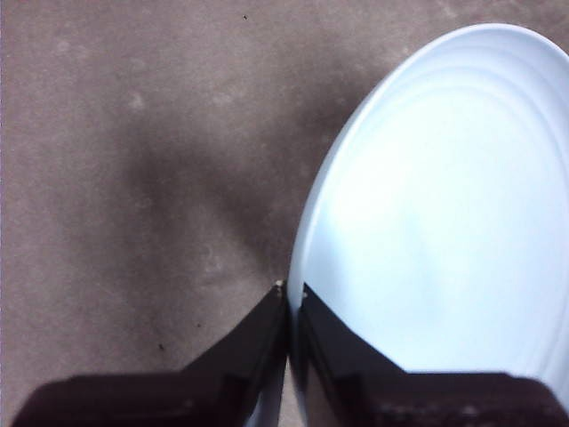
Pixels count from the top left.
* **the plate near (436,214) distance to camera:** 171 mm
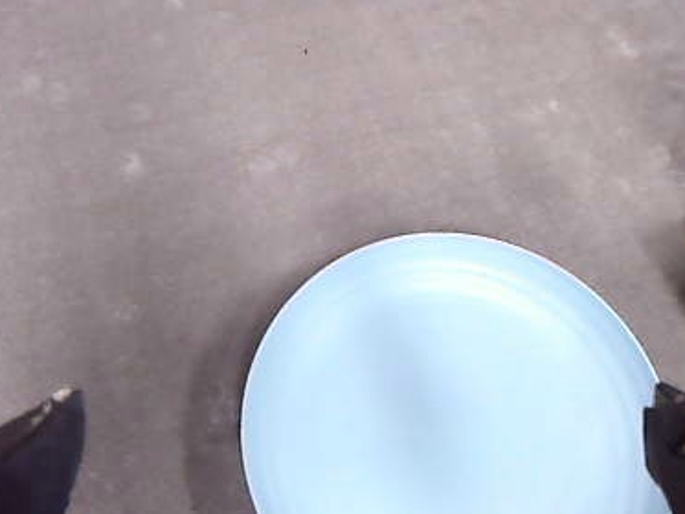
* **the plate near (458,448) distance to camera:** 403 mm
